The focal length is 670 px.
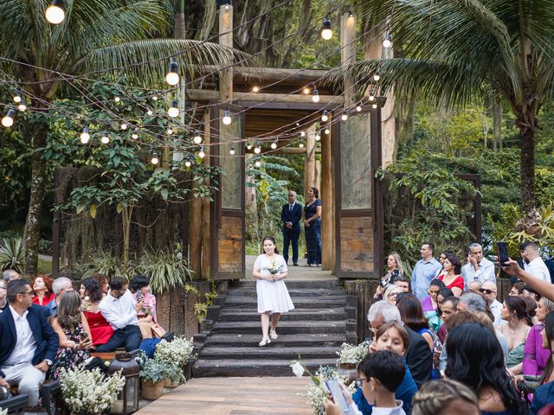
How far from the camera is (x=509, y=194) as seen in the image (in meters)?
16.2

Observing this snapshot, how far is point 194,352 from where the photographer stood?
9.98 metres

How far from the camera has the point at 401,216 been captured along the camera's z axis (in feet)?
39.9

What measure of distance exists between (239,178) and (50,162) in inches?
175

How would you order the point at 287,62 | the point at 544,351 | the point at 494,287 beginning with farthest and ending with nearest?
the point at 287,62 > the point at 494,287 > the point at 544,351

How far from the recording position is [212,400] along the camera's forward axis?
316 inches

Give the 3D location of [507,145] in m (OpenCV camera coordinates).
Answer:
(8.38, -2.25, 24.30)

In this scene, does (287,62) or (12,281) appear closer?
(12,281)

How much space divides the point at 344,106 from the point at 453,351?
9.65 m

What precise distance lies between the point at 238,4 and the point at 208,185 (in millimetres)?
9983

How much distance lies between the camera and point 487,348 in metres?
3.18

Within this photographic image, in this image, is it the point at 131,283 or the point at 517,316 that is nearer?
the point at 517,316

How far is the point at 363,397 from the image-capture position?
384 cm

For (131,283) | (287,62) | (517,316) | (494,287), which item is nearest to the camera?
(517,316)

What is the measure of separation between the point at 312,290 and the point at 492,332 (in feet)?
28.3

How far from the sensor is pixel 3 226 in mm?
16188

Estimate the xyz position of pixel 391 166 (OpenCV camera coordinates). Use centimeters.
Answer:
(210, -75, 1223)

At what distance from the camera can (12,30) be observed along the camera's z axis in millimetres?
10742

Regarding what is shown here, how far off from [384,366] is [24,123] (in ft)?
43.7

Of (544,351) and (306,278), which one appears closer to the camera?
(544,351)

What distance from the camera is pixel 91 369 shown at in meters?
7.06

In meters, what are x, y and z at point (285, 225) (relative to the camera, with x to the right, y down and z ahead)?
(0.19, 0.40, 15.11)

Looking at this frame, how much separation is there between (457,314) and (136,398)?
4466 millimetres
